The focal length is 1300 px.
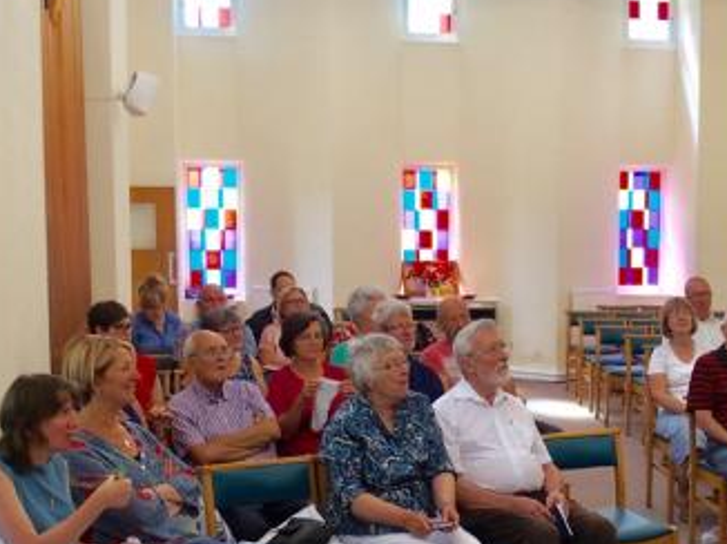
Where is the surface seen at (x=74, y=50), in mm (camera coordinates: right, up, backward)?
(-1698, 1308, -8108)

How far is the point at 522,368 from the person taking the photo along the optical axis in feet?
43.1

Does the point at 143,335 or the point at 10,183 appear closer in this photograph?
the point at 10,183

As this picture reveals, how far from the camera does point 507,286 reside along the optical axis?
43.6ft

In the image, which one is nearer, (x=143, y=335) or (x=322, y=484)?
(x=322, y=484)

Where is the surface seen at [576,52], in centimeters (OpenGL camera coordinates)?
(213, 219, -1302)

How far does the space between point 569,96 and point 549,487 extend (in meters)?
9.00

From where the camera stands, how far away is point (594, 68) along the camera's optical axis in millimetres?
13064

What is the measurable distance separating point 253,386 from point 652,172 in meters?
9.26

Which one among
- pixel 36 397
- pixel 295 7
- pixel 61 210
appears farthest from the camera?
pixel 295 7

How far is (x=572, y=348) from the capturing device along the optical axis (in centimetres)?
1189

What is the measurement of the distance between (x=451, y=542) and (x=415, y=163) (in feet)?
31.1

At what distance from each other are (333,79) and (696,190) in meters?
3.72

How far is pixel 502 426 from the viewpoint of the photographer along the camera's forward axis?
455 centimetres

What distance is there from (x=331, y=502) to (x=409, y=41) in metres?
9.51

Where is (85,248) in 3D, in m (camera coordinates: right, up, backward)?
(-1.69, 0.13, -8.26)

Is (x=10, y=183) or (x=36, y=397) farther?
(x=10, y=183)

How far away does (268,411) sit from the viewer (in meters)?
4.94

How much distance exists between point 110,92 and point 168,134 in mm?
3748

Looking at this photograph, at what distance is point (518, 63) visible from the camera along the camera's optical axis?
42.7 ft

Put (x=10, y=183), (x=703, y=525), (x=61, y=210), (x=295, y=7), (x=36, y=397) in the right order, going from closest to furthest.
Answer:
(x=36, y=397) < (x=10, y=183) < (x=703, y=525) < (x=61, y=210) < (x=295, y=7)

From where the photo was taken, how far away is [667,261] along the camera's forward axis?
13.3m

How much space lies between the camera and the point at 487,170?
13.3 m
